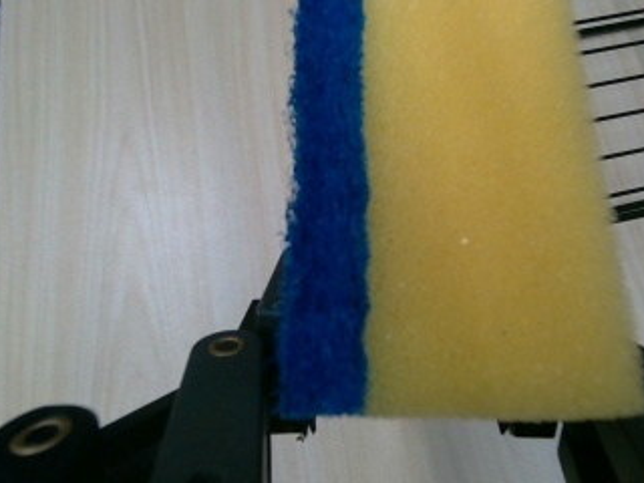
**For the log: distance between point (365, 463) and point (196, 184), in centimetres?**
15.5

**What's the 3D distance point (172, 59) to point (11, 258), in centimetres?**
13.4

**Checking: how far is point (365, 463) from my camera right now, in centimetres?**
18.5

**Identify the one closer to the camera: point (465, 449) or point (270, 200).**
point (465, 449)

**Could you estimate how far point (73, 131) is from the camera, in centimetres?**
24.3

